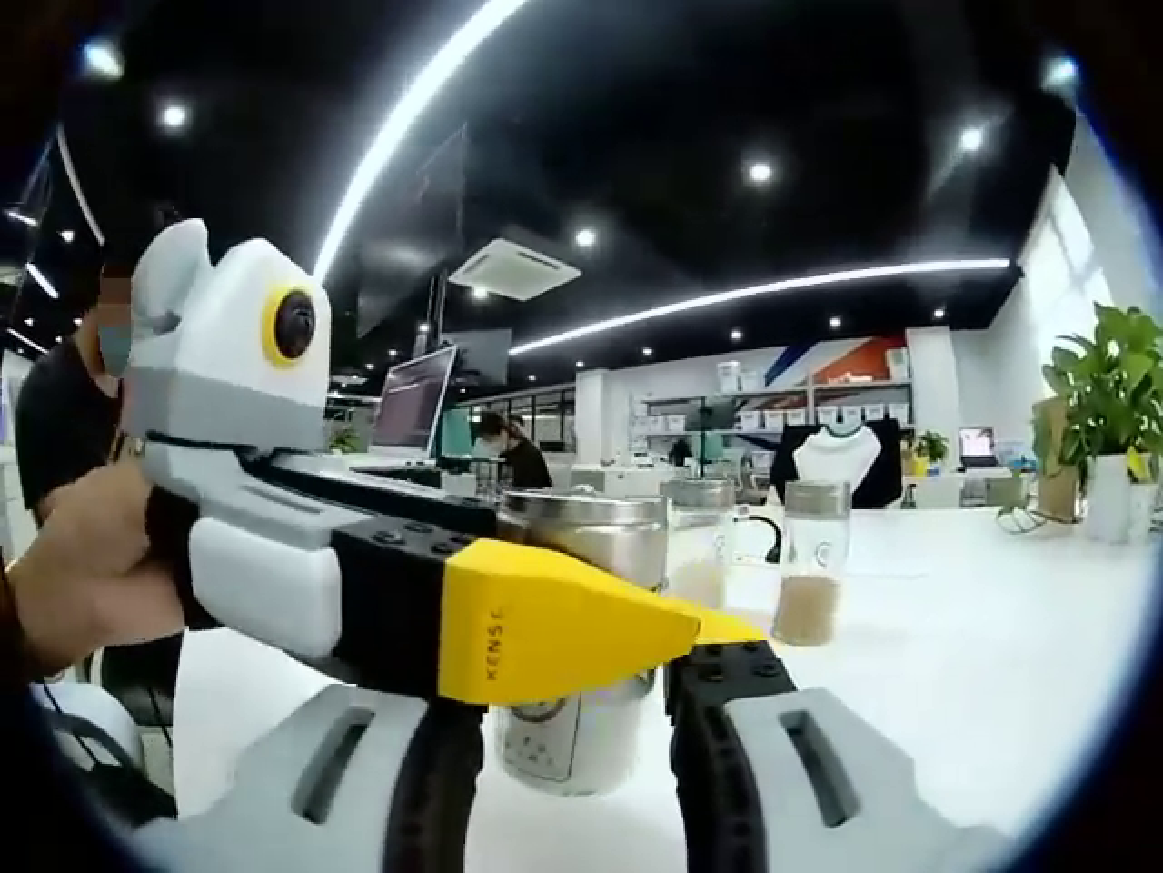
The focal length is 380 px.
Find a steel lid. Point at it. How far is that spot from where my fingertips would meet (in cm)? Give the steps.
Where the fingertips would meet: at (608, 592), depth ≈ 12.8 cm
Steel lid: at (555, 508), depth ≈ 8.0 cm
Ahead = object depth - fingertip depth = 8.0 - 12.8 = -4.8 cm
Right of the fingertips ≈ -1.6 cm
Down from the fingertips ≈ -4.0 cm
Total distance = √(ahead² + right² + down²) = √((-4.8)² + (-1.6)² + (-4.0)²) = 6.4 cm
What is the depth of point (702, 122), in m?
1.691
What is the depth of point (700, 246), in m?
3.221
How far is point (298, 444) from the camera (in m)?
0.110
